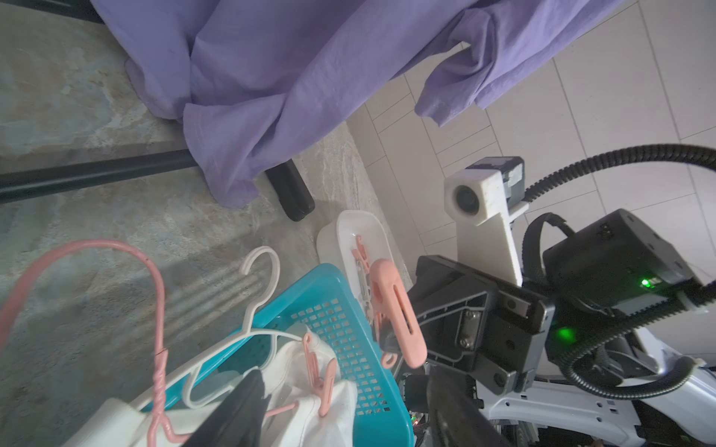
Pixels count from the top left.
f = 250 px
How far is the salmon-pink clothespin at [322, 385] from the end of the gripper fingers?
A) 195 mm
B) 668 mm
C) 105 mm
D) 361 mm
Answer: A)
Would moving the gripper 100 mm in its pointing direction leave it still before the teal basket at [319, 303]?
A) Yes
B) No
Answer: A)
For the teal basket at [319, 303], what's the left/right correction for the gripper?
A) left 37 mm
B) right 37 mm
Answer: A)
